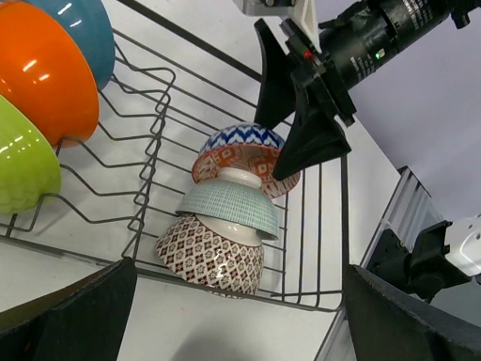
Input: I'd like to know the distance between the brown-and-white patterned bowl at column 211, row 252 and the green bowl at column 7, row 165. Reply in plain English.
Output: Straight line: 16.6 cm.
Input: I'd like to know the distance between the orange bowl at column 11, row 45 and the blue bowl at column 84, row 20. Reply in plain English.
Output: Straight line: 6.4 cm.
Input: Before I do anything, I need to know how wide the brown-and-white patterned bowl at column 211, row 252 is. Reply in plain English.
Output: roughly 6.0 cm
